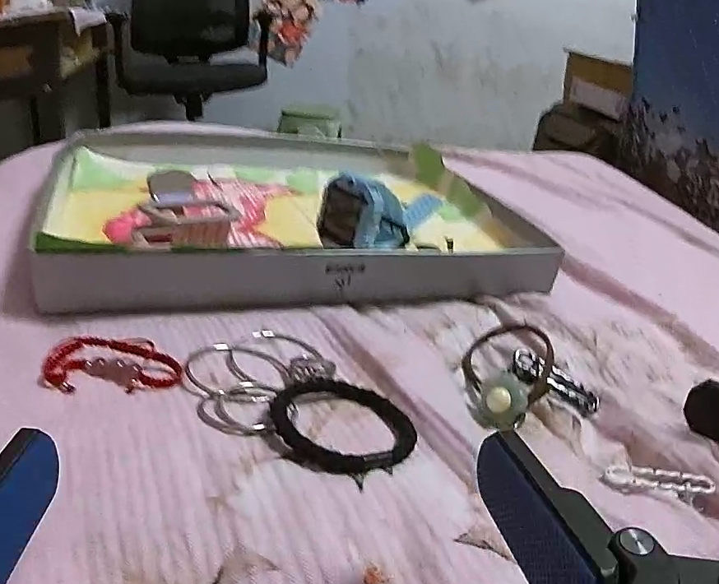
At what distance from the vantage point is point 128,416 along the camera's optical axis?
163 mm

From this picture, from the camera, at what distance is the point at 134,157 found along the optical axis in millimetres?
411

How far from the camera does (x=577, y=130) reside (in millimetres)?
1500

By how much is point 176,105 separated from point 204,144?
1.760 meters

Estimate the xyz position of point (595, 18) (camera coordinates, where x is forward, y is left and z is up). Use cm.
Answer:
(242.6, -145.2, 155.7)

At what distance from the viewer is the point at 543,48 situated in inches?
95.24

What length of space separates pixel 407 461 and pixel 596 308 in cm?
23.8

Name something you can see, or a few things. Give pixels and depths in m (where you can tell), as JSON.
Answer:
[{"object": "black office chair", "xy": [189, 30], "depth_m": 1.645}, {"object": "grey-pink watch", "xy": [187, 219], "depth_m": 0.260}, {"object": "desk", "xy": [29, 45], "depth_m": 0.760}, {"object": "blue watch", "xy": [363, 210], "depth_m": 0.301}, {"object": "red cord bracelet", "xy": [107, 363]}, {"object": "black bangle", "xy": [343, 424]}]

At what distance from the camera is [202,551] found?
0.120 metres

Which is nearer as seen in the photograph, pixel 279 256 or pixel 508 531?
pixel 508 531

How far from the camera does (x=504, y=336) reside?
0.288m

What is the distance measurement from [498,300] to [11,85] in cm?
100.0

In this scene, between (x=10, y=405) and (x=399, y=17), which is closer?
(x=10, y=405)

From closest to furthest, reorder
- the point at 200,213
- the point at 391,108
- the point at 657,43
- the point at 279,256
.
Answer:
the point at 279,256, the point at 200,213, the point at 657,43, the point at 391,108

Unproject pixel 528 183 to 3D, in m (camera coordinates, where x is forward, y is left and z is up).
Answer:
(0.614, -0.219, 0.135)

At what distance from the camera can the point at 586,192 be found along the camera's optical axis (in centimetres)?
61.5

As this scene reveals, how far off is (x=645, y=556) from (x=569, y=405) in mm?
181

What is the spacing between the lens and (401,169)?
0.523m
